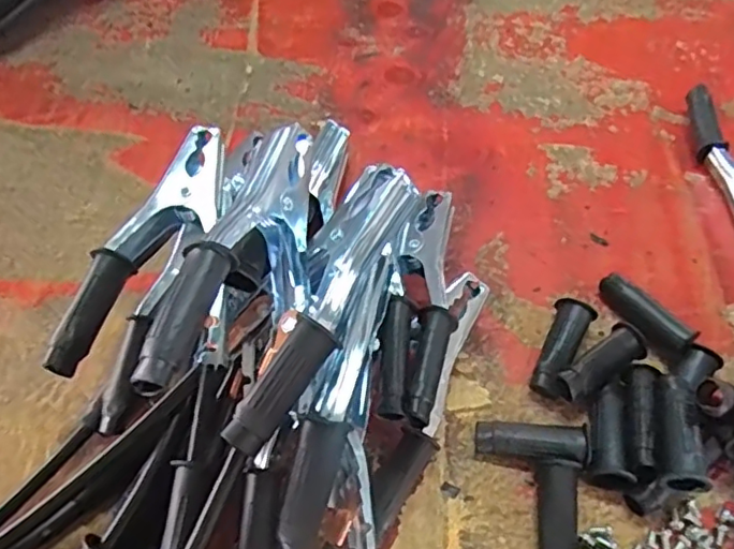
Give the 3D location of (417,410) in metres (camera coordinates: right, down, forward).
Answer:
(0.025, 0.066, 0.300)

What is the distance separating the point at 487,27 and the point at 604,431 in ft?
1.23

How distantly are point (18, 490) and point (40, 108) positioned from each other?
0.978 feet

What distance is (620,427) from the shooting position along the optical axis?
1.135 ft

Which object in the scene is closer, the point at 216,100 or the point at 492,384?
the point at 492,384

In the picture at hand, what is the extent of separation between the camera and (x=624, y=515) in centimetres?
33.7

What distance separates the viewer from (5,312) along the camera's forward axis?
39.1 cm

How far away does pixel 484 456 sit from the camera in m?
0.35

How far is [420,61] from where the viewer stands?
1.741ft

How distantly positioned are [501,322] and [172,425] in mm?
209

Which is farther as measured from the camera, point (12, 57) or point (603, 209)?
point (12, 57)

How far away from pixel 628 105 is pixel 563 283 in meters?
0.19

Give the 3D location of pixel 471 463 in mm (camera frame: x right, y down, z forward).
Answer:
(59, 107, 351)

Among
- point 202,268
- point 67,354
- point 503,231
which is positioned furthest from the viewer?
point 503,231

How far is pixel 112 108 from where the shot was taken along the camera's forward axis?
0.49 metres

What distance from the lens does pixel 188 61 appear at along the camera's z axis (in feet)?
1.72

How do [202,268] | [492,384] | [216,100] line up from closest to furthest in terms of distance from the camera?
[202,268], [492,384], [216,100]

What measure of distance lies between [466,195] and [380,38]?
0.609ft

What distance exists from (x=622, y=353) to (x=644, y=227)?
0.372 feet

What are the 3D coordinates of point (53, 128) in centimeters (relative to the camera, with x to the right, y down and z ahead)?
(-24.1, -11.2, 47.6)

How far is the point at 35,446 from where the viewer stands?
1.131ft

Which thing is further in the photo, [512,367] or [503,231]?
[503,231]

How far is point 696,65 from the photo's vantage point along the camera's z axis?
21.19 inches
